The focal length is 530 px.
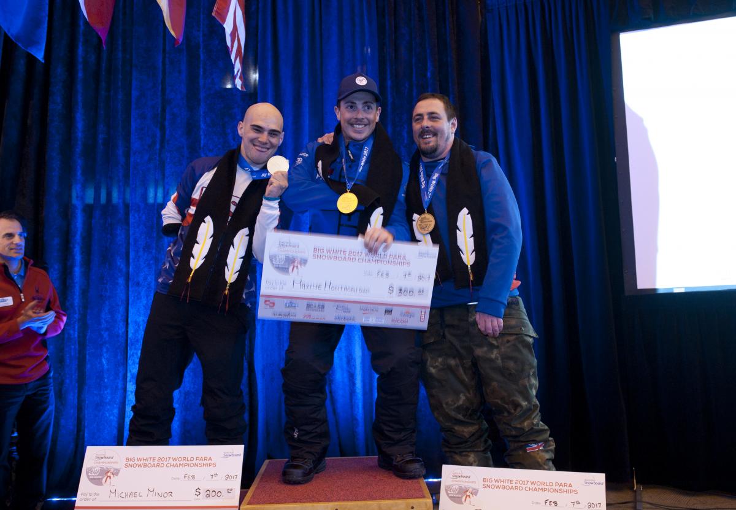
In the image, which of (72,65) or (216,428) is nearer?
(216,428)

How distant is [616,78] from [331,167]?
1.99m

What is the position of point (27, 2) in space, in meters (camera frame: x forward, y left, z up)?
(2.76, 1.78, 1.32)

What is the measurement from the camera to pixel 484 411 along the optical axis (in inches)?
125

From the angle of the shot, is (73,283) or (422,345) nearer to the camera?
(422,345)

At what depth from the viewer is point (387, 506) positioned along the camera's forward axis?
1.95 metres

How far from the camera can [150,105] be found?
3.39 m

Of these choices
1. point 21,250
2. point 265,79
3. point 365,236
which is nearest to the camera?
point 365,236

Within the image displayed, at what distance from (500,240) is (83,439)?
2.70 meters

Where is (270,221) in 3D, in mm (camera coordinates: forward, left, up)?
(2277, 420, 146)

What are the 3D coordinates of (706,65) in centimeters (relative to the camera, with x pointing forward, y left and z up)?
(308, -198, 110)

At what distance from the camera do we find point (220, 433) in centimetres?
229

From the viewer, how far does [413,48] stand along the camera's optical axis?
3479mm

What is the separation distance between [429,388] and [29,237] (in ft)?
8.62

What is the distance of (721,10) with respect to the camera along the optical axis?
3180mm

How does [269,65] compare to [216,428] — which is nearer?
[216,428]

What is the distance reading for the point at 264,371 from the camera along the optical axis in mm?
3264

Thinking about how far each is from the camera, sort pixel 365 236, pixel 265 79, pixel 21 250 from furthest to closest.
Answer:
pixel 265 79 > pixel 21 250 > pixel 365 236

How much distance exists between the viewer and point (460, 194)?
2322mm

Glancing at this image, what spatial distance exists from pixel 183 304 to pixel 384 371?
0.94 m

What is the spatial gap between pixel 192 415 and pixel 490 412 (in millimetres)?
1791

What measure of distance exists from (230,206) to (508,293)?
4.26 feet

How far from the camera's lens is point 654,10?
129 inches
